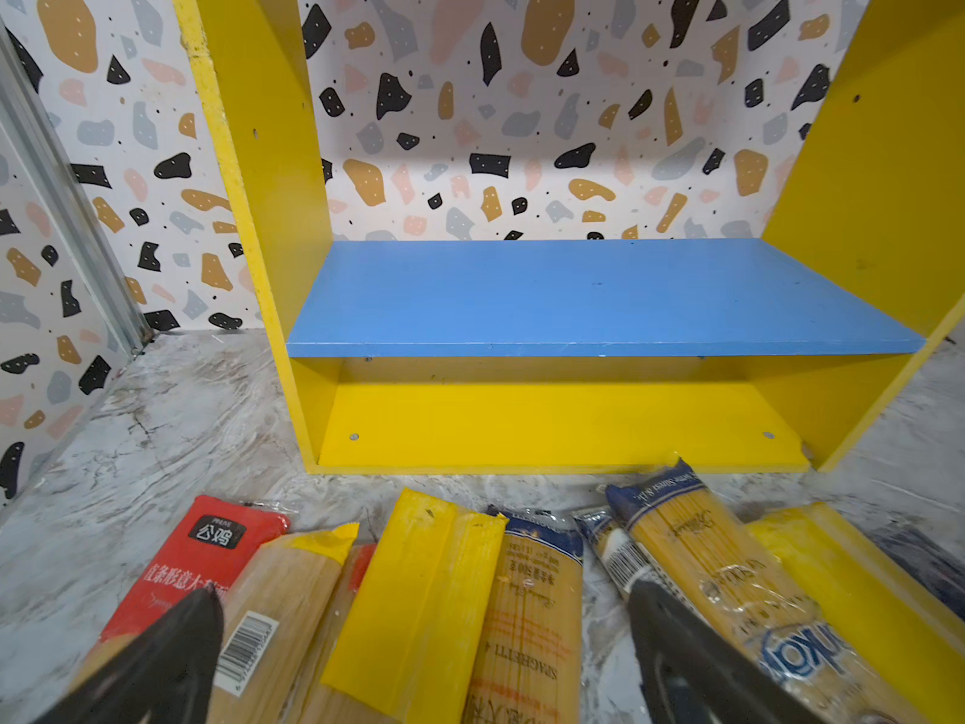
Input: Relative position in the image: is the yellow-ended pack at (x=414, y=603) right or left of the red pack at (x=208, y=552)?
Output: Right
Input: Does 39 centimetres of forward motion overshoot the red pack at (x=208, y=552), in terms of where the gripper's fingertips end up?
Output: Yes
